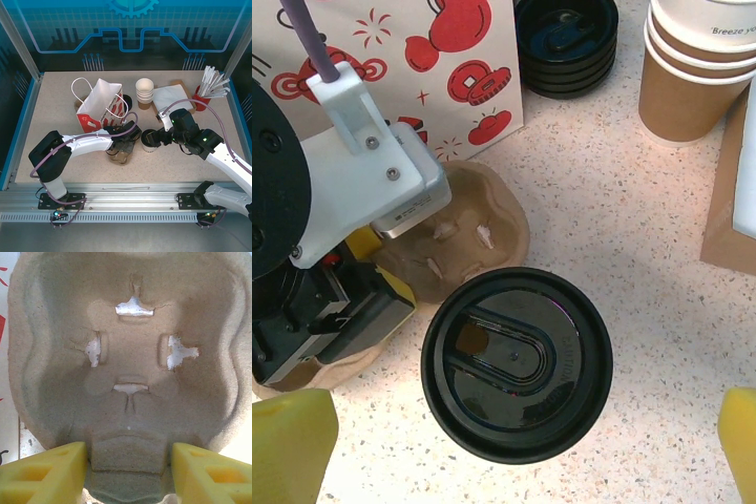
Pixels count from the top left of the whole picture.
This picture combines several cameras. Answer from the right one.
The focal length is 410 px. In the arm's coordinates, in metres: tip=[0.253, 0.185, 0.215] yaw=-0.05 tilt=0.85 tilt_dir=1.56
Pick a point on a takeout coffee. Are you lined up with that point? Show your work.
Takeout coffee: pixel (517, 362)
Where the gripper would land if lowered vertically: (537, 415)
Gap right in the picture ~ -0.008 m
Gap up in the picture ~ 0.022 m
Picture right, in the arm's axes = (cos(yaw), sin(yaw)) = (cos(-0.05), sin(-0.05)) = (0.999, -0.050)
Picture up, in the arm's axes = (-sin(yaw), cos(yaw)) = (0.050, 0.999)
Move = gap right * picture right + gap up * picture up = -0.008 * (0.999, -0.050) + 0.022 * (0.050, 0.999) = (-0.007, 0.022) m
Goal = tip + move = (0.253, 0.185) + (-0.007, 0.022) = (0.246, 0.207) m
Length of the move = sqrt((-0.007)**2 + 0.022**2) = 0.023 m
Lined up (within 0.02 m)? 0.023 >= 0.02, so no
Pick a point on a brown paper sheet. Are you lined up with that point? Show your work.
Brown paper sheet: pixel (730, 241)
Where the gripper would land if lowered vertically: (537, 415)
Gap right in the picture ~ 0.130 m
Gap up in the picture ~ 0.108 m
Picture right, in the arm's axes = (cos(yaw), sin(yaw)) = (cos(-0.05), sin(-0.05)) = (0.999, -0.050)
Picture up, in the arm's axes = (-sin(yaw), cos(yaw)) = (0.050, 0.999)
Move = gap right * picture right + gap up * picture up = 0.130 * (0.999, -0.050) + 0.108 * (0.050, 0.999) = (0.135, 0.101) m
Goal = tip + move = (0.253, 0.185) + (0.135, 0.101) = (0.388, 0.286) m
Length of the move = sqrt(0.135**2 + 0.101**2) = 0.169 m
Lined up (within 0.02 m)? 0.169 >= 0.02, so no
